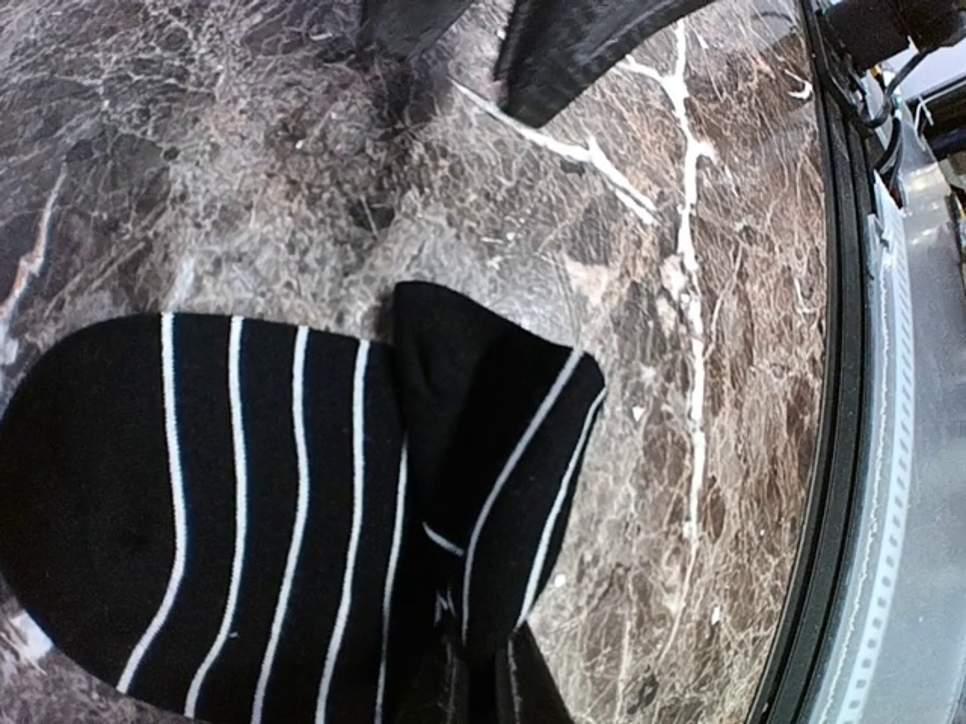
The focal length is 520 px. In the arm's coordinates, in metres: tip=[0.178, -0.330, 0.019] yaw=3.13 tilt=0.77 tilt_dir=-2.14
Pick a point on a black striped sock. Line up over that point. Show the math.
Black striped sock: pixel (227, 536)
Spot straight below the gripper: (459, 621)
Gap right in the picture ≈ -0.046 m
Gap up in the picture ≈ 0.020 m
Picture right, in the arm's axes = (cos(yaw), sin(yaw)) = (cos(3.13), sin(3.13)) = (-1.000, 0.012)
Picture up, in the arm's axes = (-sin(yaw), cos(yaw)) = (-0.012, -1.000)
Move = gap right × picture right + gap up × picture up = -0.046 × (-1.000, 0.012) + 0.020 × (-0.012, -1.000) = (0.046, -0.021) m
Goal = tip + move = (0.178, -0.330) + (0.046, -0.021) = (0.224, -0.351) m
Length of the move = √(0.046² + (-0.021)²) = 0.051 m
Lined up before the move (within 0.02 m)? 0.051 ≥ 0.02, so no
